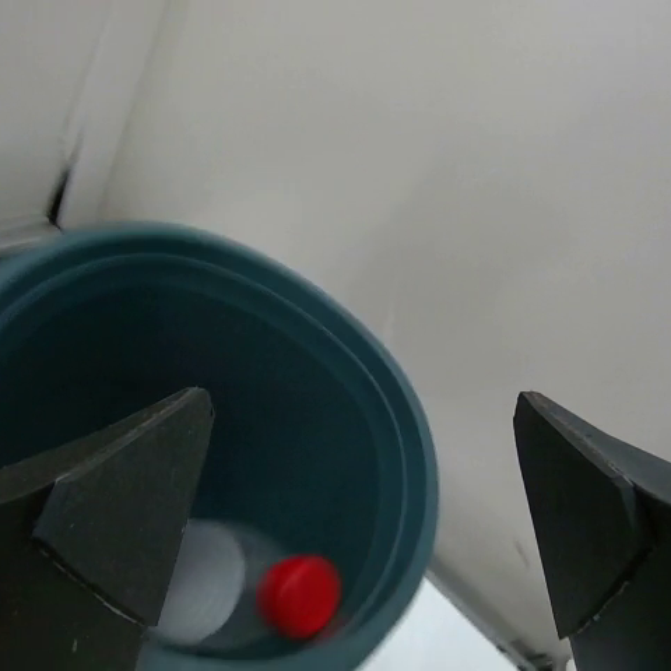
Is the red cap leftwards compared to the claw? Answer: Yes
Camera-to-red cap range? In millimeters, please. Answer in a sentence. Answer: The red cap sits about 264mm away.
